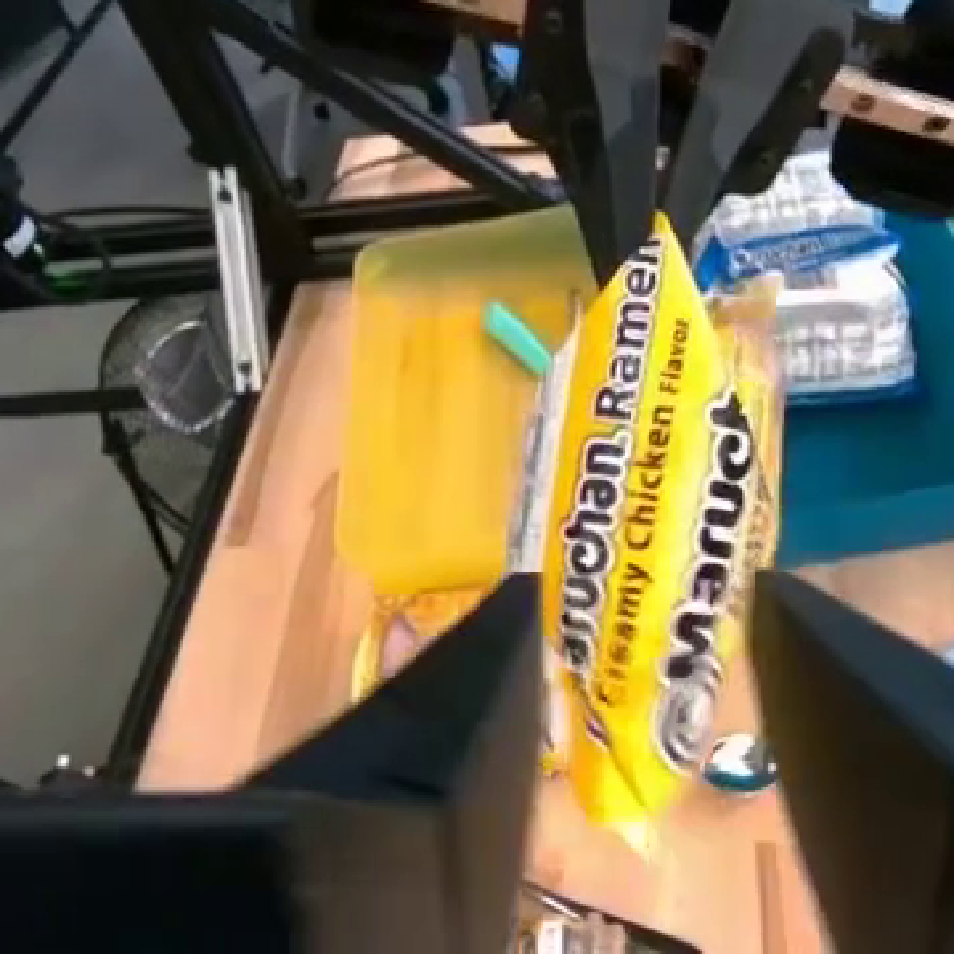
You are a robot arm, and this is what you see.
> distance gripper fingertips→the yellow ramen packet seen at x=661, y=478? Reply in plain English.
The Euclidean distance from the gripper fingertips to the yellow ramen packet seen at x=661, y=478 is 3.1 centimetres.
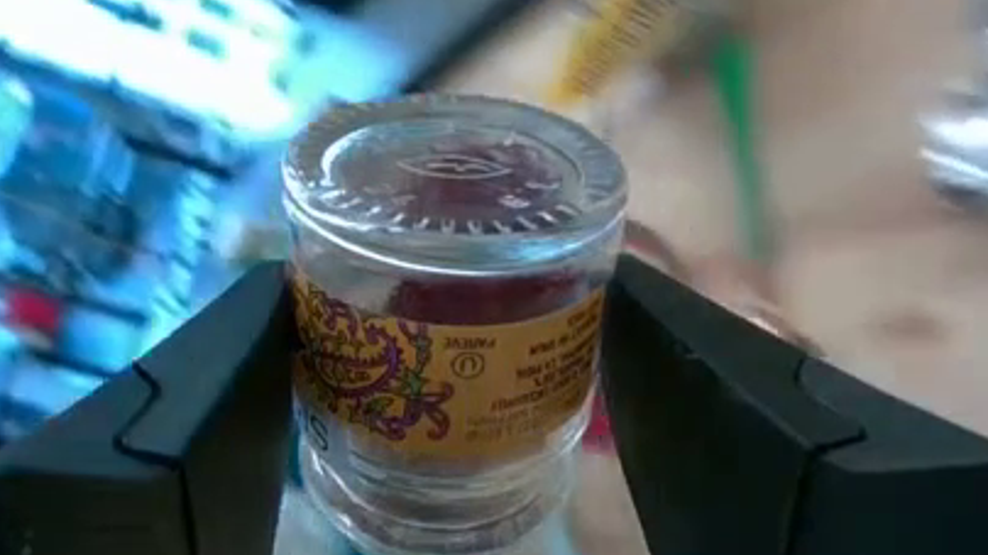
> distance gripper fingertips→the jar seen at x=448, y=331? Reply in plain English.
The Euclidean distance from the gripper fingertips to the jar seen at x=448, y=331 is 2.6 centimetres.
